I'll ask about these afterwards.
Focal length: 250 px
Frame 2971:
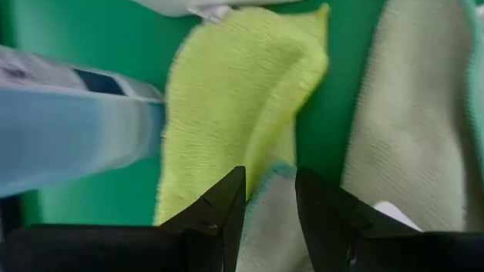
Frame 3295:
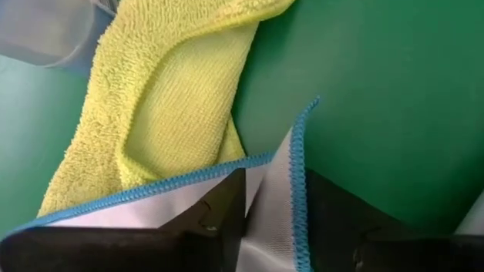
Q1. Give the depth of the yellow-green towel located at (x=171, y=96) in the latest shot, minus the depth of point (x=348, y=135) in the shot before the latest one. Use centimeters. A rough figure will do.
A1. -2

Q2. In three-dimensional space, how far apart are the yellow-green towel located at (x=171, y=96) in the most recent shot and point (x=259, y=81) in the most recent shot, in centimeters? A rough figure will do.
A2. 5

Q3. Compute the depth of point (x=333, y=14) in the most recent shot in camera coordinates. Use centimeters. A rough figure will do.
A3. 13

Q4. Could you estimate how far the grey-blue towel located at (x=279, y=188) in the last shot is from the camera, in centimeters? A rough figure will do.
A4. 10

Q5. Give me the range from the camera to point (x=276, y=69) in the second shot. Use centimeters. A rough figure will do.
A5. 14

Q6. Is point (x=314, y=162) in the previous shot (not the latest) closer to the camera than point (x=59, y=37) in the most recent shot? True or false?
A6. False.

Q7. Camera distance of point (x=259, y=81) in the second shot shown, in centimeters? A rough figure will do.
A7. 14

